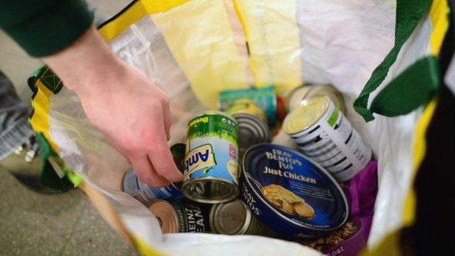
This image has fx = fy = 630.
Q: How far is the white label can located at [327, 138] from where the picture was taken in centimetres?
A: 79.1 centimetres
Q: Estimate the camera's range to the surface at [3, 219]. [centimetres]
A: 96.6 centimetres
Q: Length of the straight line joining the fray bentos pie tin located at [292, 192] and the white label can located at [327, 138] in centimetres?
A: 8.3 centimetres
